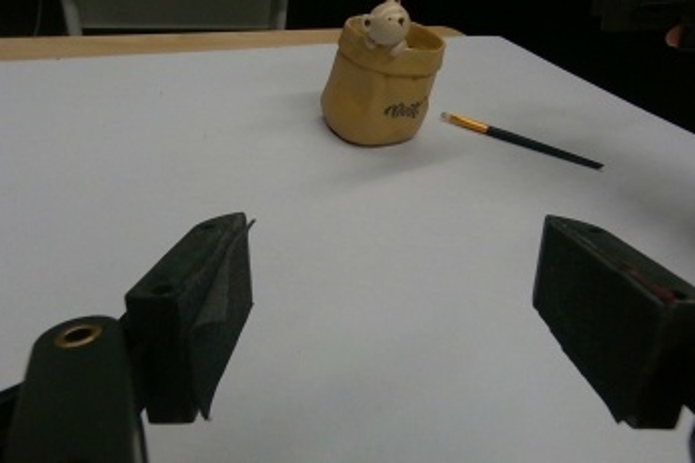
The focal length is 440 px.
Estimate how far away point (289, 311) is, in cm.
21.2
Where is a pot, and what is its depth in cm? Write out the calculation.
Location: (381, 81)
Endpoints: (335, 56), (431, 85)
Size in pixels = sqrt((431 - 335)^2 + (85 - 56)^2) = 100 px
True size ≈ 7.5 cm
Depth = focal length * true size / size in pixels = 440 * 7.5 / 100 = 33.0 cm
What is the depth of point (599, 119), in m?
0.49
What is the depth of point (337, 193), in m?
0.29
